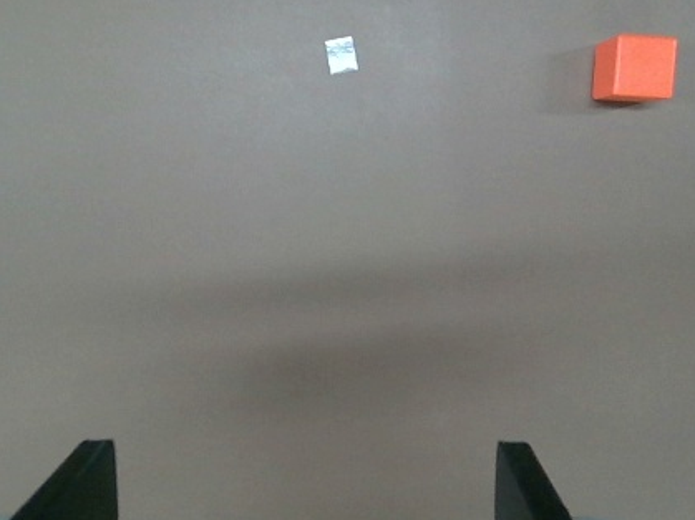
How far does the TCP still need to travel forward to reach the level of the small white scrap seen at (344, 55)?

413 millimeters.

Tell me the sideways offset of the small white scrap seen at (344, 55) relative to the end effector.

6 millimeters to the right.

How far above or below the gripper's pointing line does the small white scrap seen at (344, 55) sit in the in-hand camera?

164 millimeters up.

